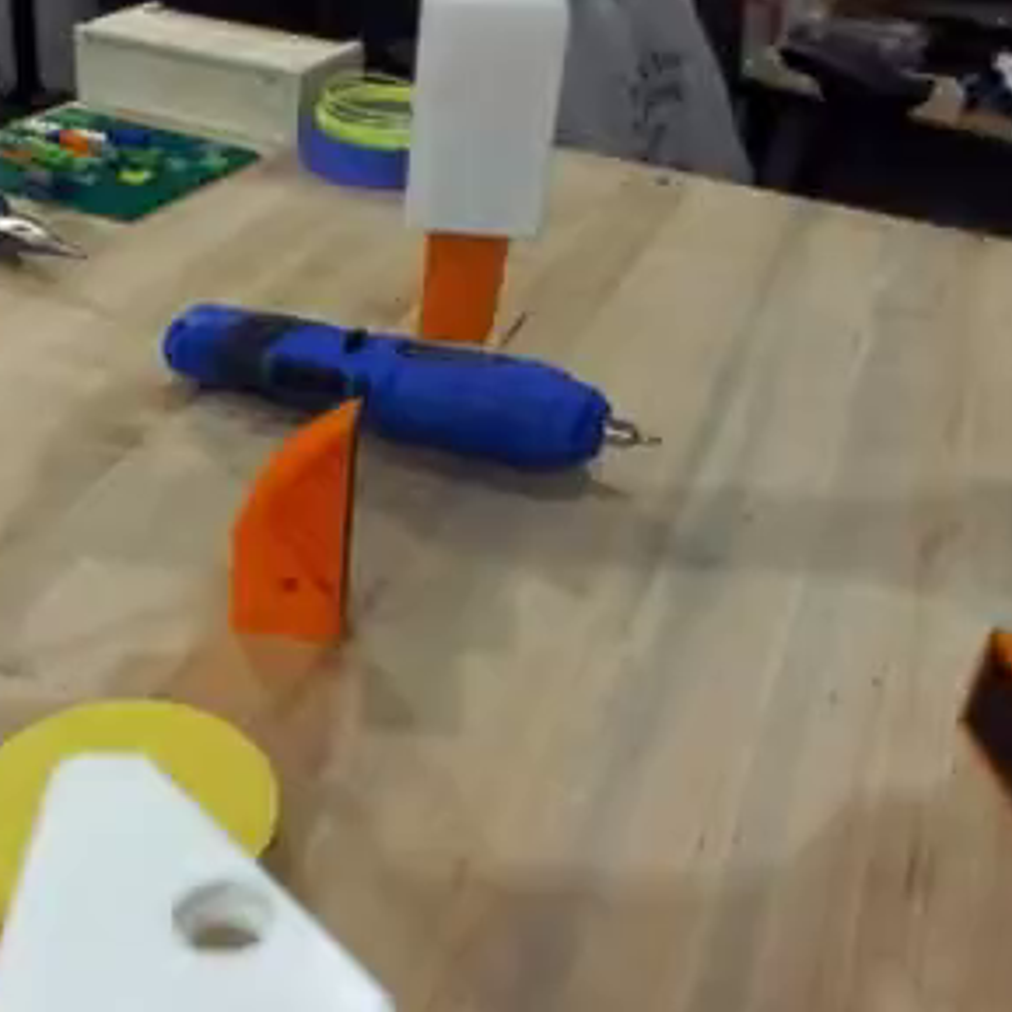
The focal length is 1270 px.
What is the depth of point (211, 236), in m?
0.764
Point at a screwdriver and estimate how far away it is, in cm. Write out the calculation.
Position in the image: (484, 404)
Edges: (166, 334), (644, 440)
Size in the image = sqrt((644 - 166)^2 + (440 - 334)^2) = 490 px
Actual size: about 22.9 cm
Distance = focal length * actual size / size in the image = 1270 * 22.9 / 490 = 59.4 cm
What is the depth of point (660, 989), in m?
0.347
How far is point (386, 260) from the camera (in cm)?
75.7
